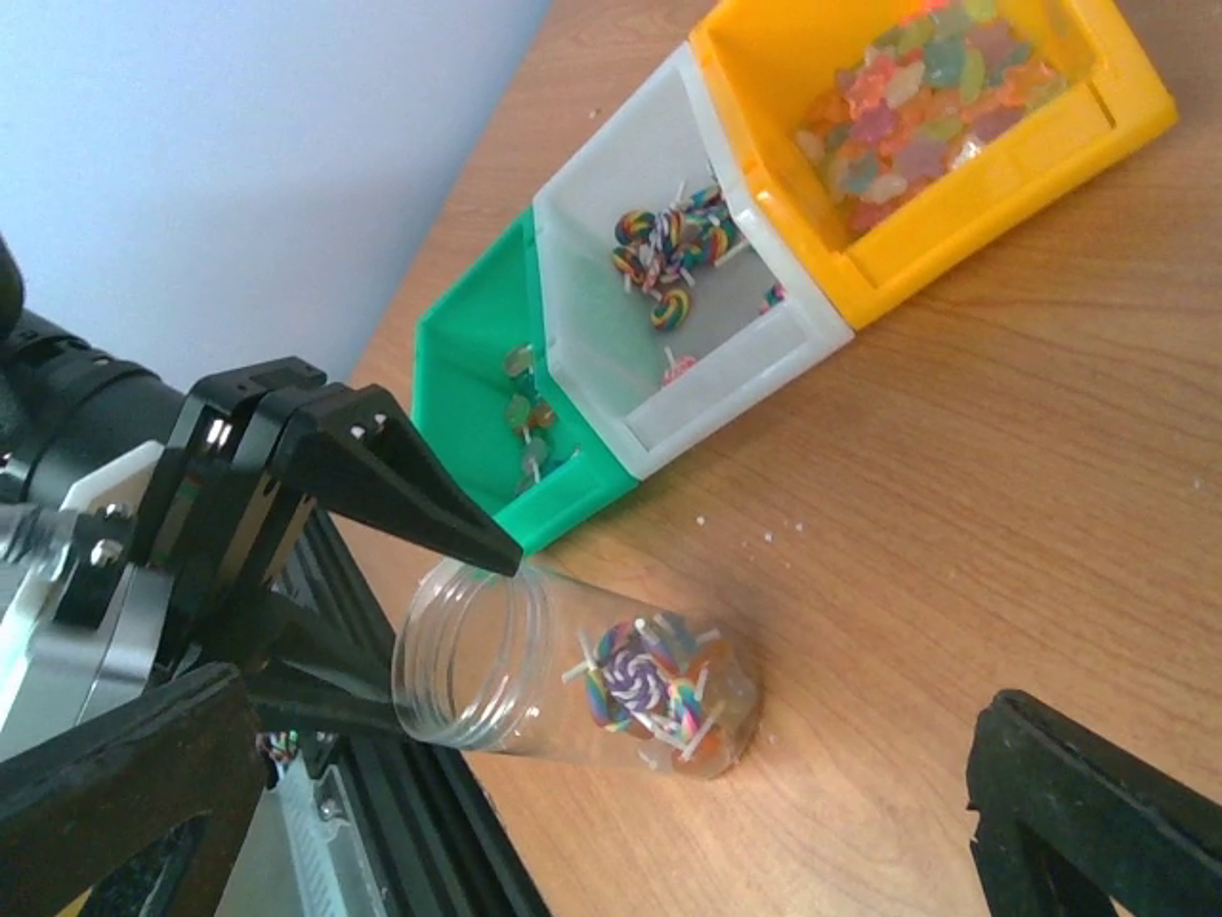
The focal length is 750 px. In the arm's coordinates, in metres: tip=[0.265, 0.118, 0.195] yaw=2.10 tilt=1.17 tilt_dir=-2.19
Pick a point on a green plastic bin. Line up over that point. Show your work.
Green plastic bin: at (489, 314)
Going straight down, the gripper lands at: (1091, 828)
Gap right in the image ≈ -0.247 m
Gap up in the image ≈ 0.307 m
Image right, in the arm's axes = (cos(yaw), sin(yaw)) = (cos(2.10), sin(2.10)) = (-0.505, 0.863)
Image up, in the arm's axes = (-sin(yaw), cos(yaw)) = (-0.863, -0.505)
Move = gap right × image right + gap up × image up = -0.247 × (-0.505, 0.863) + 0.307 × (-0.863, -0.505) = (-0.140, -0.368) m
New position = tip + move = (0.265, 0.118) + (-0.140, -0.368) = (0.125, -0.250) m
Distance to move = √((-0.140)² + (-0.368)²) = 0.394 m
Lined up to begin with (within 0.02 m)? 0.394 ≥ 0.02, so no
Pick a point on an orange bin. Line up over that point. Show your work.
Orange bin: at (770, 56)
Going straight down, the gripper lands at: (1091, 828)
Gap right in the image ≈ -0.028 m
Gap up in the image ≈ 0.341 m
Image right, in the arm's axes = (cos(yaw), sin(yaw)) = (cos(2.10), sin(2.10)) = (-0.505, 0.863)
Image up, in the arm's axes = (-sin(yaw), cos(yaw)) = (-0.863, -0.505)
Move = gap right × image right + gap up × image up = -0.028 × (-0.505, 0.863) + 0.341 × (-0.863, -0.505) = (-0.280, -0.196) m
New position = tip + move = (0.265, 0.118) + (-0.280, -0.196) = (-0.015, -0.078) m
Distance to move = √((-0.280)² + (-0.196)²) = 0.342 m
Lined up to begin with (within 0.02 m)? 0.342 ≥ 0.02, so no
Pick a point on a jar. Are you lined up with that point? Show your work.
Jar: at (541, 663)
Going straight down, the gripper lands at: (1091, 828)
Gap right in the image ≈ -0.110 m
Gap up in the image ≈ 0.044 m
Image right, in the arm's axes = (cos(yaw), sin(yaw)) = (cos(2.10), sin(2.10)) = (-0.505, 0.863)
Image up, in the arm's axes = (-sin(yaw), cos(yaw)) = (-0.863, -0.505)
Move = gap right × image right + gap up × image up = -0.110 × (-0.505, 0.863) + 0.044 × (-0.863, -0.505) = (0.018, -0.117) m
New position = tip + move = (0.265, 0.118) + (0.018, -0.117) = (0.283, 0.001) m
Distance to move = √(0.018² + (-0.117)²) = 0.118 m
Lined up (within 0.02 m)? 0.118 ≥ 0.02, so no
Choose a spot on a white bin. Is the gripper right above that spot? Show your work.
White bin: at (663, 142)
Going straight down, the gripper lands at: (1091, 828)
Gap right in the image ≈ -0.096 m
Gap up in the image ≈ 0.334 m
Image right, in the arm's axes = (cos(yaw), sin(yaw)) = (cos(2.10), sin(2.10)) = (-0.505, 0.863)
Image up, in the arm's axes = (-sin(yaw), cos(yaw)) = (-0.863, -0.505)
Move = gap right × image right + gap up × image up = -0.096 × (-0.505, 0.863) + 0.334 × (-0.863, -0.505) = (-0.240, -0.252) m
New position = tip + move = (0.265, 0.118) + (-0.240, -0.252) = (0.025, -0.134) m
Distance to move = √((-0.240)² + (-0.252)²) = 0.348 m
Lined up (within 0.02 m)? 0.348 ≥ 0.02, so no
